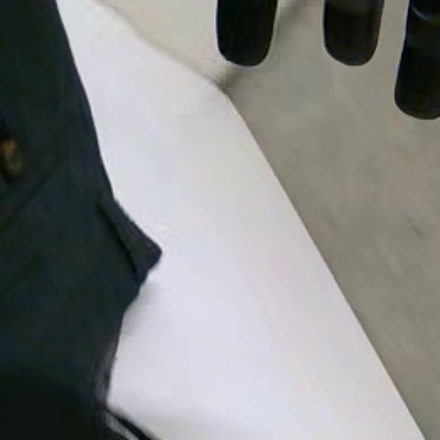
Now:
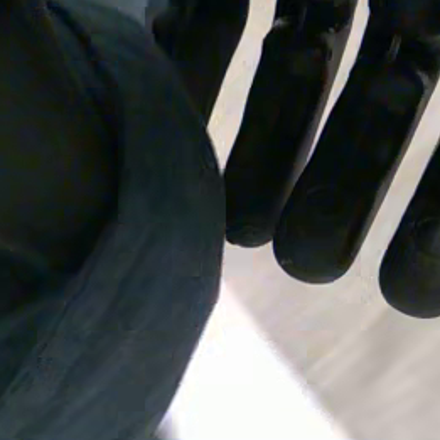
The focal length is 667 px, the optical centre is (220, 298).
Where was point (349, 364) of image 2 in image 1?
out of view
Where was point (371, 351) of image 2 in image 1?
out of view
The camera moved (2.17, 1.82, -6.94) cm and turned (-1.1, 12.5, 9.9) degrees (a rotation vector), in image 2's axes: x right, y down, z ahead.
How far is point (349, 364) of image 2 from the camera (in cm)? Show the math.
Match in image 1: out of view, so can't triangulate
Estimated depth ≈ 65.9 cm
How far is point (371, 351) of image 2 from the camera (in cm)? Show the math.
Match in image 1: out of view, so can't triangulate
Estimated depth ≈ 64.7 cm
